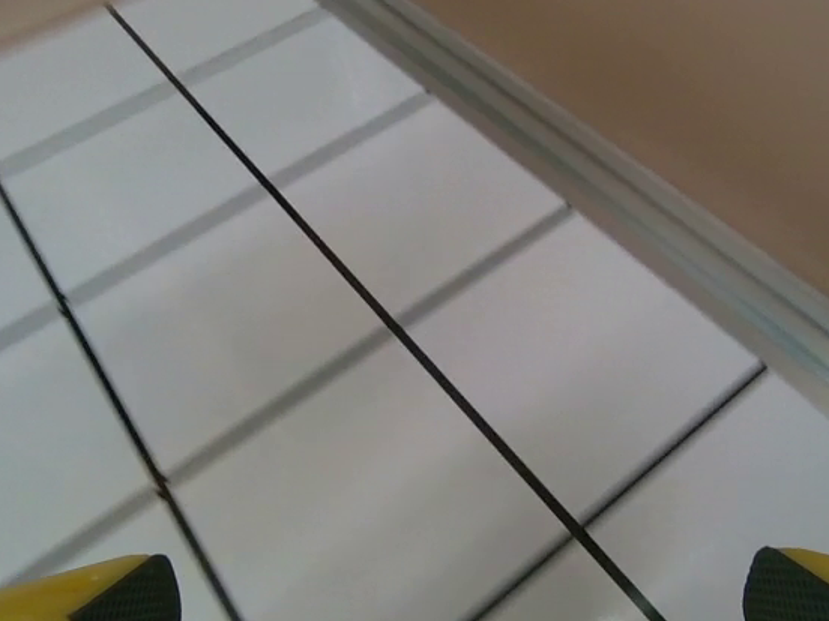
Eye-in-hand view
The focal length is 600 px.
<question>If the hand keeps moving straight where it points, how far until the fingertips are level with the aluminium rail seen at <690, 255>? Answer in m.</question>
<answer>0.163 m</answer>
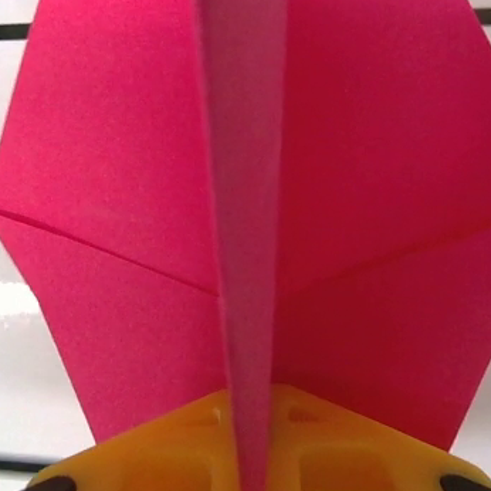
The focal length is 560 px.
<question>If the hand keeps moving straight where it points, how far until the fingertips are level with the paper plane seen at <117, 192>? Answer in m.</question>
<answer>0.016 m</answer>
